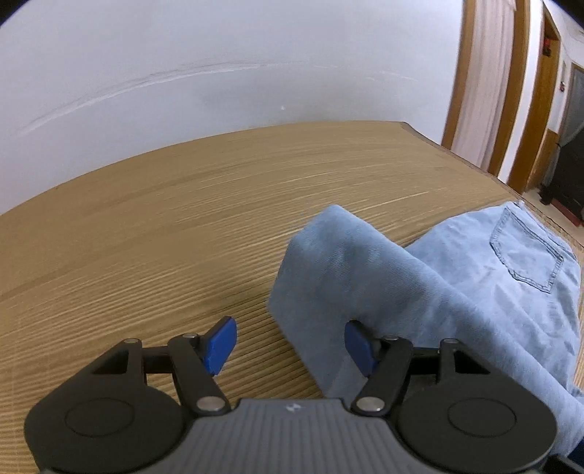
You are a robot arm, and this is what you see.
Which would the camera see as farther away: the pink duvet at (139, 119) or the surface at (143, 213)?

This image doesn't seem to have a pink duvet in it.

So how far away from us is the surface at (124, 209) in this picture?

352 mm

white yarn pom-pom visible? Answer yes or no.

no

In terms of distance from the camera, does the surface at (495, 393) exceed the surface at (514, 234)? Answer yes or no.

no

